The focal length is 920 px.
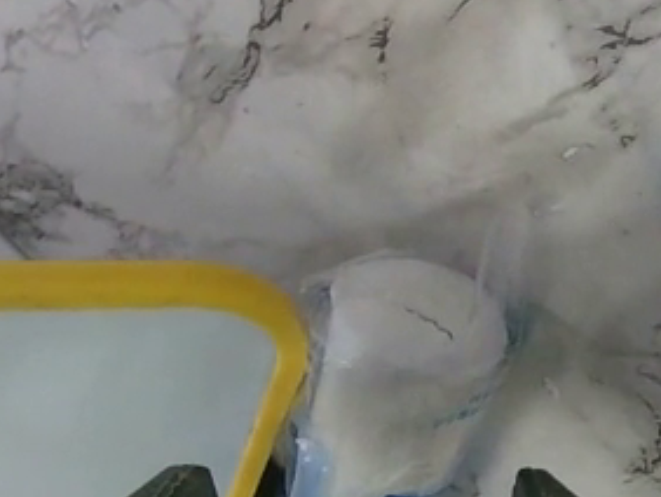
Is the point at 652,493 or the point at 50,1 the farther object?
the point at 50,1

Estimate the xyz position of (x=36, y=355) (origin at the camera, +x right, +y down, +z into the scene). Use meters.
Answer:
(-0.047, 0.017, 0.151)

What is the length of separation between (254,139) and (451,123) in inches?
1.93

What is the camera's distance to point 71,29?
21.1cm

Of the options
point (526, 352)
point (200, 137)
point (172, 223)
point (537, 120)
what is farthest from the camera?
point (172, 223)

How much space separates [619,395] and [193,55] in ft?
0.340

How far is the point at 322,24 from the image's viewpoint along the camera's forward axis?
16.1cm

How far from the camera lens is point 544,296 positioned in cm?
15.6

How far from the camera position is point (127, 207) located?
0.760 ft

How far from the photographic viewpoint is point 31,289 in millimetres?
139

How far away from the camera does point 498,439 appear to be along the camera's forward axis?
0.182m

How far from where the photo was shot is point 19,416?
0.165m

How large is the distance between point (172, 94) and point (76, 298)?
0.069m

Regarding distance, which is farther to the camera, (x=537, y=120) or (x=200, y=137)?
(x=200, y=137)

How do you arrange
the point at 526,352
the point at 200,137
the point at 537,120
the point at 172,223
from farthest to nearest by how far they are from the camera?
the point at 172,223 > the point at 200,137 > the point at 526,352 > the point at 537,120

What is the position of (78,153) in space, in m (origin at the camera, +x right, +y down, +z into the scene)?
(-0.061, -0.022, 0.234)

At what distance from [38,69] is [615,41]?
0.483 feet

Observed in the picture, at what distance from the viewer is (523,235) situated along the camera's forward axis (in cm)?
15.3

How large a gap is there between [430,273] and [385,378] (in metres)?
0.019

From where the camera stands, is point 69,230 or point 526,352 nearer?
point 526,352

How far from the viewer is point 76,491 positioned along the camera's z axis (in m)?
0.191

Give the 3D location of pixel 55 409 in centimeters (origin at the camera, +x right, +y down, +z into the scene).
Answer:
(-4.9, 2.9, 16.5)

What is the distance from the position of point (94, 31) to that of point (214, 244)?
5.1 centimetres
